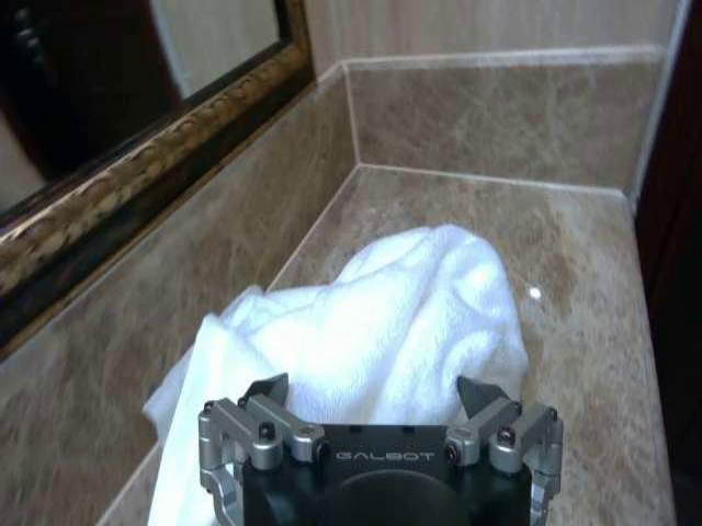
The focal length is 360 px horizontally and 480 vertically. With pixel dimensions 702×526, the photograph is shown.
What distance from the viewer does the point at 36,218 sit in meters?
0.21

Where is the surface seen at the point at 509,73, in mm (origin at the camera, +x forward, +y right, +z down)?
(424, 186, -175)

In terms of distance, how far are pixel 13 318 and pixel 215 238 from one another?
153mm

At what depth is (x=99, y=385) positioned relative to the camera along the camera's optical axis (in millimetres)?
258

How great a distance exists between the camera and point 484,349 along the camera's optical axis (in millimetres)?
220

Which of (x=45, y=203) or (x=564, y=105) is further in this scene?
(x=564, y=105)

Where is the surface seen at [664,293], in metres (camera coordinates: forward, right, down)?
(0.467, 0.412, 0.026)

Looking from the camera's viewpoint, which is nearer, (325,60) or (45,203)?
(45,203)

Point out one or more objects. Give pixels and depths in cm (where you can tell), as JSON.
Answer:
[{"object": "white towel", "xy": [383, 330]}, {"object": "marble tabletop", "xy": [570, 252], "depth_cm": 38.3}, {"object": "desk", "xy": [570, 275], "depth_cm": 36.4}]

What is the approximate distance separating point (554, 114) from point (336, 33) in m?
0.30

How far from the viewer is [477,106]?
17.94 inches

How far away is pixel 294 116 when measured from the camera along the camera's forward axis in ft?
1.39

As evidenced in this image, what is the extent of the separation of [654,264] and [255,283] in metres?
0.50

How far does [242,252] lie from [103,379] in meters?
0.15

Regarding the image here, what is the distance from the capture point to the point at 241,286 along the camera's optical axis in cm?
37.7

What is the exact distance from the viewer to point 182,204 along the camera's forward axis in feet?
0.99

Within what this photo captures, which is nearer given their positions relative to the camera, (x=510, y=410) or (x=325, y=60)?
(x=510, y=410)

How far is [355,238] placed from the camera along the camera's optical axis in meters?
0.46
